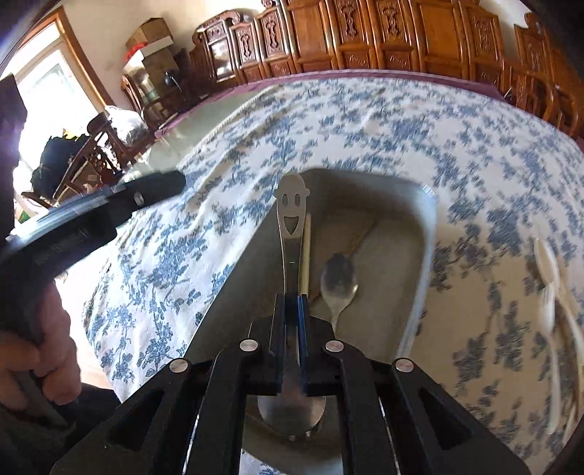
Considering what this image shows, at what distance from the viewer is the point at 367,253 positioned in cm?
18.8

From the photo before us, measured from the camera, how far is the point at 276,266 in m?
0.19

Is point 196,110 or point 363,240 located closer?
point 363,240

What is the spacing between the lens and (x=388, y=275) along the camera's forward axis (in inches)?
6.76

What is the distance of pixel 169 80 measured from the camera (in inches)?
45.50

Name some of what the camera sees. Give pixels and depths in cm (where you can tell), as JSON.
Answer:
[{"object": "pale chopstick", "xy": [306, 252]}, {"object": "metal tray", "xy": [427, 205], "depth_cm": 14.5}, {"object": "metal spoon", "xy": [338, 280], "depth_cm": 17.0}, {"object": "smiling-face handle", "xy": [291, 205], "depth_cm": 11.3}]

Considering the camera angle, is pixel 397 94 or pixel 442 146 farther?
pixel 397 94

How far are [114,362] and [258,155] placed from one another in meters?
0.37

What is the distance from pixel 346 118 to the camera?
0.33 metres

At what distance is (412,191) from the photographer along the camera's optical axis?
0.501ft

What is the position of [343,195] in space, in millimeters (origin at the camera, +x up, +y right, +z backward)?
(46, 48, -197)

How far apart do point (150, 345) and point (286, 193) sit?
8.76 inches

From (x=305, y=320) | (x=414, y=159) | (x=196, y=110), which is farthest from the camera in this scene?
(x=196, y=110)

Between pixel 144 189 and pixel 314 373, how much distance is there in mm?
121

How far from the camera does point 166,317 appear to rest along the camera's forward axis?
0.21 metres

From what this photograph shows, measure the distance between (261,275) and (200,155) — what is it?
1.169 ft

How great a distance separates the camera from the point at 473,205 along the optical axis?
0.582 ft

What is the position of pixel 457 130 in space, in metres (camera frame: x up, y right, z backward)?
(0.183, 0.264, -0.248)
